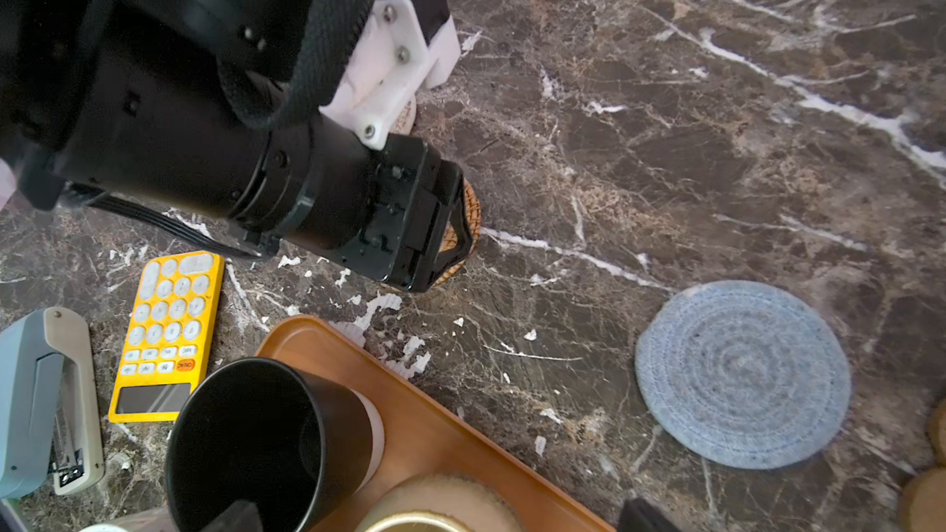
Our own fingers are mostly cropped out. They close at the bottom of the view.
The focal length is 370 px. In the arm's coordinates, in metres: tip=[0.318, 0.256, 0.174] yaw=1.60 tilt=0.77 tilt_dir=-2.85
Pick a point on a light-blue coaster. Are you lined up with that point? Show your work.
Light-blue coaster: at (743, 374)
Spot straight below the gripper: (492, 457)
Error right in the picture ≈ 0.150 m
Error up in the picture ≈ 0.046 m
Picture right, in the arm's axes = (cos(yaw), sin(yaw)) = (cos(1.60), sin(1.60)) = (-0.029, 1.000)
Picture up, in the arm's axes = (-sin(yaw), cos(yaw)) = (-1.000, -0.029)
Move = error right × picture right + error up × picture up = 0.150 × (-0.029, 1.000) + 0.046 × (-1.000, -0.029) = (-0.050, 0.149) m
New position = tip + move = (0.318, 0.256) + (-0.050, 0.149) = (0.268, 0.405) m
Length of the move = √((-0.050)² + 0.149²) = 0.157 m
Lined up (within 0.02 m)? 0.157 ≥ 0.02, so no
